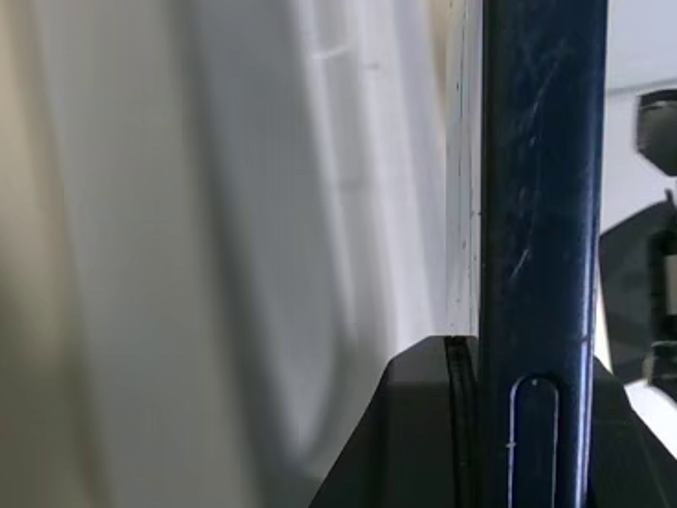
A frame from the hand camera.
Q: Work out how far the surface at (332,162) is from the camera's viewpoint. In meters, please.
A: roughly 0.218 m
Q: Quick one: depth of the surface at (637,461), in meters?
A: roughly 0.068 m
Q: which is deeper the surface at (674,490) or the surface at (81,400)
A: the surface at (81,400)
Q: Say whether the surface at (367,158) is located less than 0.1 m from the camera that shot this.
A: no
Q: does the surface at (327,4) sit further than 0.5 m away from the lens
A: no
